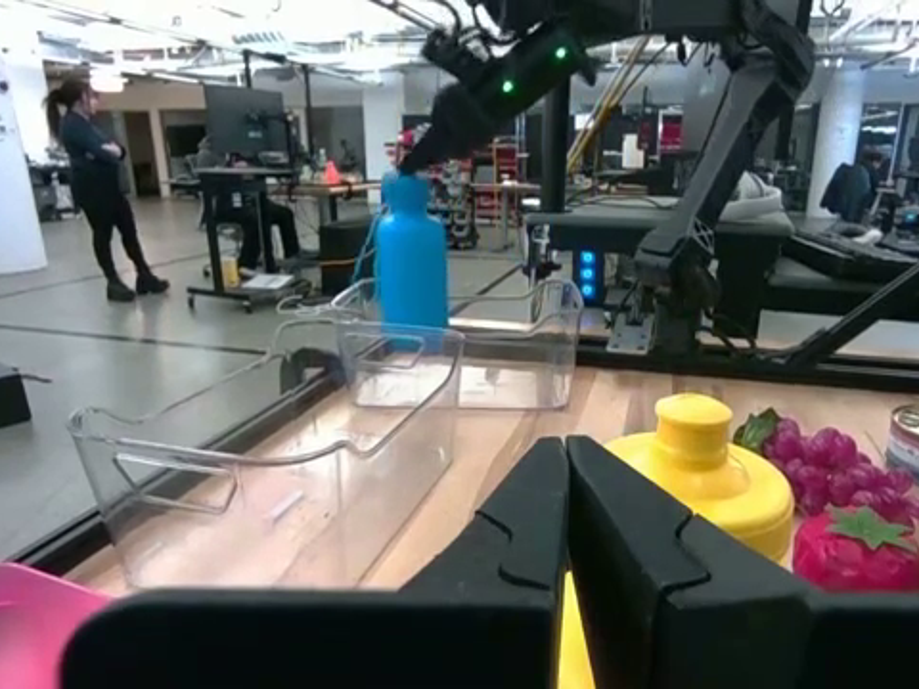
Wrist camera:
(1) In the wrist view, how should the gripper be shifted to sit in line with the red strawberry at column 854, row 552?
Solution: right by 16.6 centimetres, down by 14.9 centimetres
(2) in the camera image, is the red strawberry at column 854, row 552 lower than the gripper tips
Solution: yes
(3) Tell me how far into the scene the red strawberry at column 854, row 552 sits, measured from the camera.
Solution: roughly 31.5 centimetres
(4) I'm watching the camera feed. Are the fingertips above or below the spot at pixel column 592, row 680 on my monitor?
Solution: above
